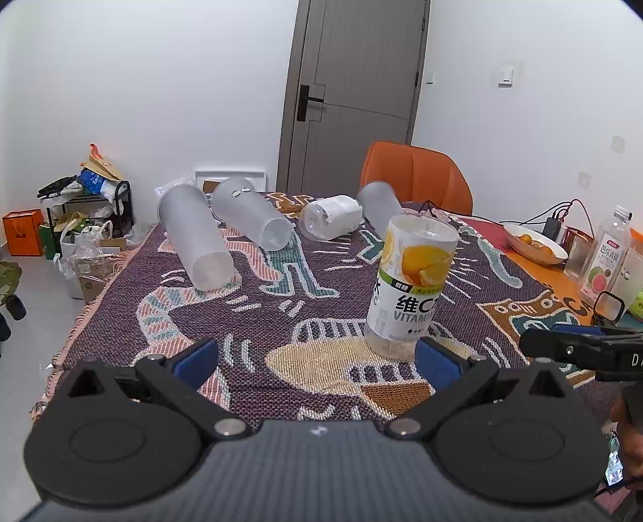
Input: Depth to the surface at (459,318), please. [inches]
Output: 13.2 in
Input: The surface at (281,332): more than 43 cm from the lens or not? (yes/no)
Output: no
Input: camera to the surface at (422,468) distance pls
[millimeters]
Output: 45 mm
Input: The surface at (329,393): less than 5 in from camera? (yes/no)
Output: no
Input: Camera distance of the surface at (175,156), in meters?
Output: 1.591 m
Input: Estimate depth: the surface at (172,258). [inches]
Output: 14.6 in
